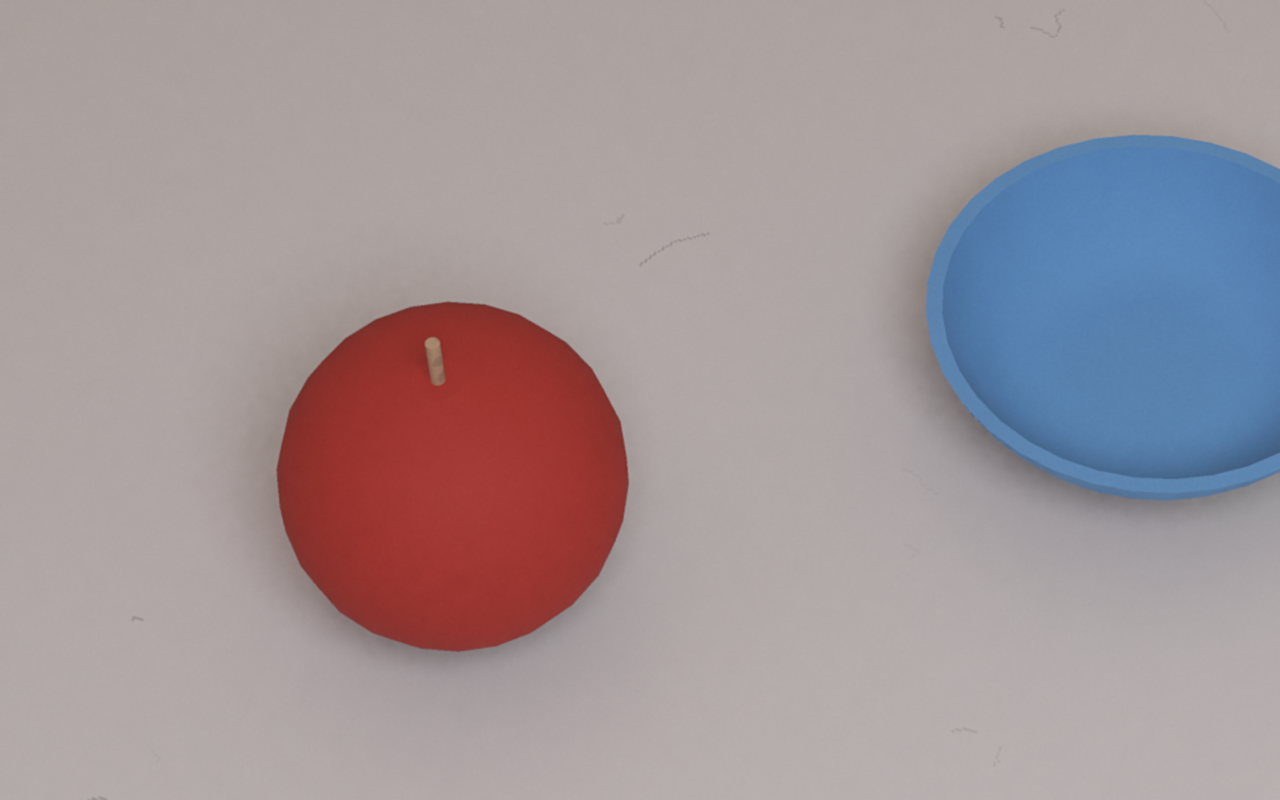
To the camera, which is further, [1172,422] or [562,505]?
[1172,422]

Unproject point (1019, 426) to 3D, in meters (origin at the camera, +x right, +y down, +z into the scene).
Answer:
(0.070, 0.005, 0.621)

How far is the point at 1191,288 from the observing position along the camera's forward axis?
64.5 cm

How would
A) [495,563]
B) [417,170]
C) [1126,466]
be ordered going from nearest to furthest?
[495,563] → [1126,466] → [417,170]

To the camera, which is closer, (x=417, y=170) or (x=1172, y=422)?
(x=1172, y=422)

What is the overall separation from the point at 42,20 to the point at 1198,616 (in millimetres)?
274

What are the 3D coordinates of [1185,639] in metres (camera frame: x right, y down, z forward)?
(0.098, 0.043, 0.603)

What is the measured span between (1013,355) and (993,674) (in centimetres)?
6.8

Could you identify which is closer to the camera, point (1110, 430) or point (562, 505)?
point (562, 505)

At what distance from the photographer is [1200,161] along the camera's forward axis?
64.1 cm

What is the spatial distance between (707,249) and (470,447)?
0.109 m

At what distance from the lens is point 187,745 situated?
59.9 cm

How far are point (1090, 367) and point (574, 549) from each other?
11.6cm

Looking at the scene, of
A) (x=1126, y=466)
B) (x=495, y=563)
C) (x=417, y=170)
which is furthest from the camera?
(x=417, y=170)

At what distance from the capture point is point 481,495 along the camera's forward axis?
0.567 meters

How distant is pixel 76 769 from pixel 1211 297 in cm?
23.0

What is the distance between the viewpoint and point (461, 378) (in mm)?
573

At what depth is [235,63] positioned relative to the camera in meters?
0.696

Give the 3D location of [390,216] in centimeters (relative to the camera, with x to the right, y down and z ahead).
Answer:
(-5.0, -3.6, 67.0)

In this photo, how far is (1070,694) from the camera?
1.959 feet

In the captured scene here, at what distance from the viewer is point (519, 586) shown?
575 millimetres

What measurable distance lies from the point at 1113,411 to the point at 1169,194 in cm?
4.7

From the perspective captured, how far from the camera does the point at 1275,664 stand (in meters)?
0.599
